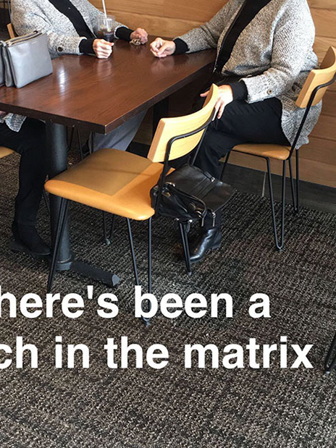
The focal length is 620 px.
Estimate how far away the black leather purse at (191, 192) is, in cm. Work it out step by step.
Edge pixels: (150, 192), (233, 192)
True span: about 27.1 cm
Span in pixels = 233 - 150 = 83 px
Depth = focal length * true span / span in pixels = 620 * 27.1 / 83 = 202.4 cm
